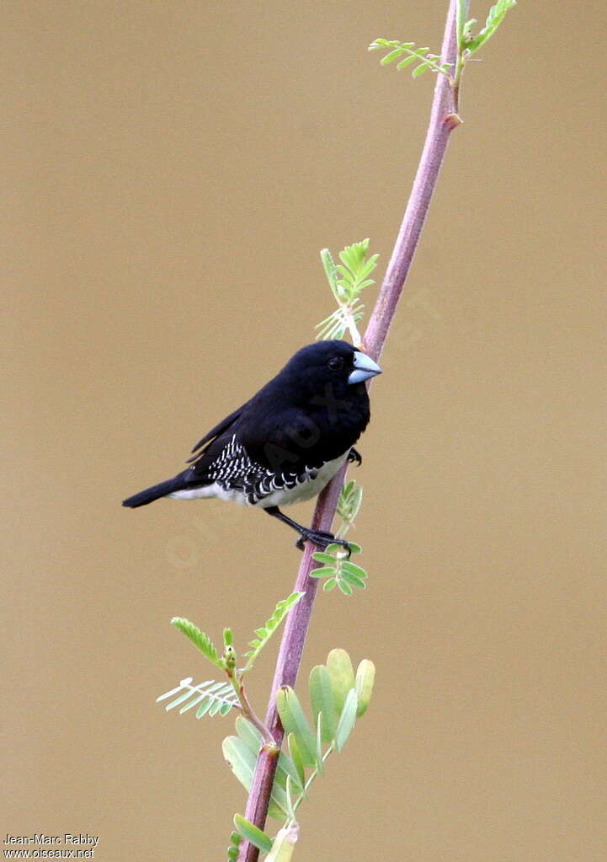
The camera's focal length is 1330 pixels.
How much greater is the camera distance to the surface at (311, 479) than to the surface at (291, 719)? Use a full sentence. Along the optical axis, the surface at (311, 479) is offset behind the surface at (291, 719) by 122 mm.
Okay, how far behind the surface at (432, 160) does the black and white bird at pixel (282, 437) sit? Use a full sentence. From the viewpoint, the black and white bird at pixel (282, 437) is farther than the surface at (432, 160) by approximately 115 mm.
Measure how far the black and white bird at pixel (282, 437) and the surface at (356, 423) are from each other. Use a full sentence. A straight line from the black and white bird at pixel (282, 437) to the surface at (356, 423) would be 33 mm long.
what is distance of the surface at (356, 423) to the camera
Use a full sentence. The surface at (356, 423) appears at a camera distance of 387 mm.
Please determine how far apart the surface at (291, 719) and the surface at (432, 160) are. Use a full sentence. The Euclidean distance from the surface at (291, 719) to the surface at (432, 160) measures 126 mm.
